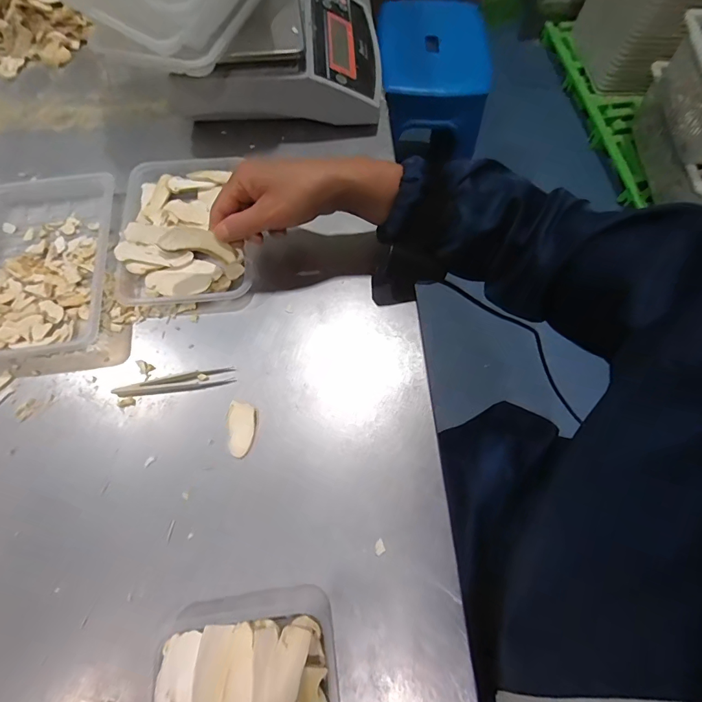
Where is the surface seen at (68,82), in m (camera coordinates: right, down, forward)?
(-0.367, -0.348, 0.504)

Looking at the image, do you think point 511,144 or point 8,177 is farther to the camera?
point 511,144

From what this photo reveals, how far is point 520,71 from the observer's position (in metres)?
1.316

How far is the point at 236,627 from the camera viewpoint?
0.291 metres

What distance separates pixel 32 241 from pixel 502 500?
579 millimetres

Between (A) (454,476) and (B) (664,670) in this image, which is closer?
(B) (664,670)

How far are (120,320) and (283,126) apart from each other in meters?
0.301

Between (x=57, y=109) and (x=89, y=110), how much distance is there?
3.6 cm

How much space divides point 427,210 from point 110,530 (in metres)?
0.421

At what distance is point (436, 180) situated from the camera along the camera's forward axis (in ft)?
1.095

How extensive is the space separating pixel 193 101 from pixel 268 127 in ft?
0.282

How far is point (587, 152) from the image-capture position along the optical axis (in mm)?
1479

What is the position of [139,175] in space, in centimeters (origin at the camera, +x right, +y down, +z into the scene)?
(-24.0, -19.9, 44.1)

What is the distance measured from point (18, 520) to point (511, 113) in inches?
70.18

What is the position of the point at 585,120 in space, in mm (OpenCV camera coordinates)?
(834, -818, 1379)

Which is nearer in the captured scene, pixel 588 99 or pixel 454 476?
pixel 454 476

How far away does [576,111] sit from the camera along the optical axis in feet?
4.526

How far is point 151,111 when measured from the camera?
49.6cm

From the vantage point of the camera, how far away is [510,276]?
1.262ft

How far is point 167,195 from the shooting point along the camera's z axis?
1.412 ft

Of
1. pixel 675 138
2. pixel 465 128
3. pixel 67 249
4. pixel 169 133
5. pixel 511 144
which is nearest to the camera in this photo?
pixel 67 249

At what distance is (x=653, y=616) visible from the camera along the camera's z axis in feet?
0.649

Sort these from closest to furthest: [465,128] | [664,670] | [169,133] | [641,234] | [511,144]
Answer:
1. [664,670]
2. [641,234]
3. [169,133]
4. [465,128]
5. [511,144]
